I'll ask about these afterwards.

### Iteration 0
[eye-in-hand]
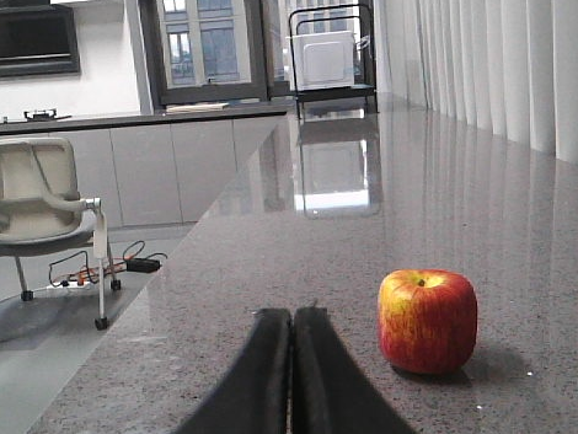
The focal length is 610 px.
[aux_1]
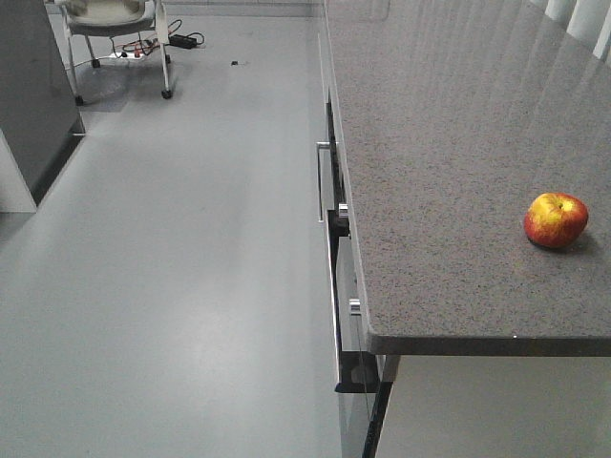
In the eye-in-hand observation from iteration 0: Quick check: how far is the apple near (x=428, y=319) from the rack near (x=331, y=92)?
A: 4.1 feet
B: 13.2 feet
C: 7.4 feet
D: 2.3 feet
C: 7.4 feet
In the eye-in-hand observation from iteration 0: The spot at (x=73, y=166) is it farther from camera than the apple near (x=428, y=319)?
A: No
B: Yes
B: Yes

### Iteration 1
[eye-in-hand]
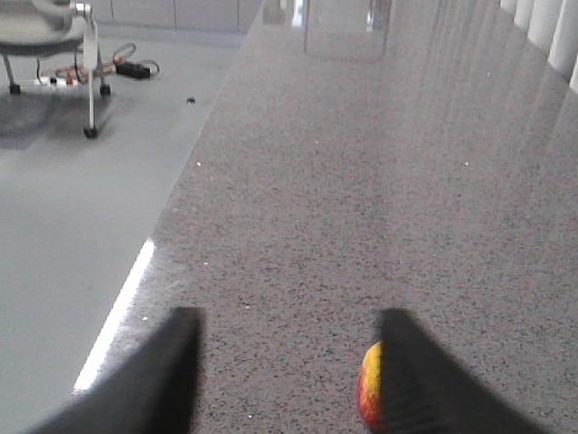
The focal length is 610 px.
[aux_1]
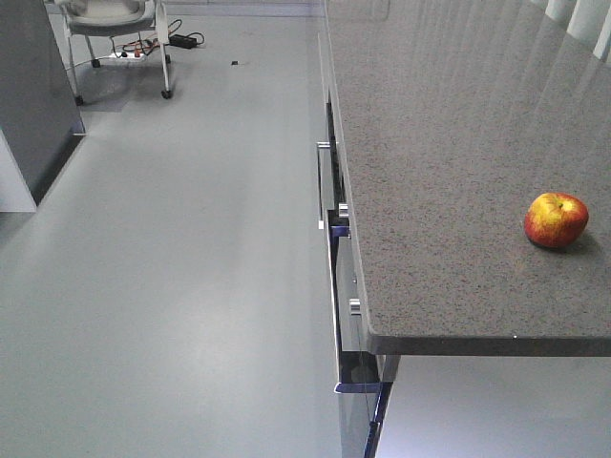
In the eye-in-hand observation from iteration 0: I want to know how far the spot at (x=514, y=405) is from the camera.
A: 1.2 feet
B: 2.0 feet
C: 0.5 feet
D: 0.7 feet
A: 1.2 feet
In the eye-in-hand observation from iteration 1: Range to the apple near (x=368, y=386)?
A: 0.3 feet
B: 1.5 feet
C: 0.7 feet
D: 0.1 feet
B: 1.5 feet
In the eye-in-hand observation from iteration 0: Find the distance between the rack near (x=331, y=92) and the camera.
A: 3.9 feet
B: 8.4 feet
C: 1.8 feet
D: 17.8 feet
B: 8.4 feet
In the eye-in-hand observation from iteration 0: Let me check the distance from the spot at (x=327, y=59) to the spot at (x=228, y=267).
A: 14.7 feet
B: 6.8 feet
B: 6.8 feet
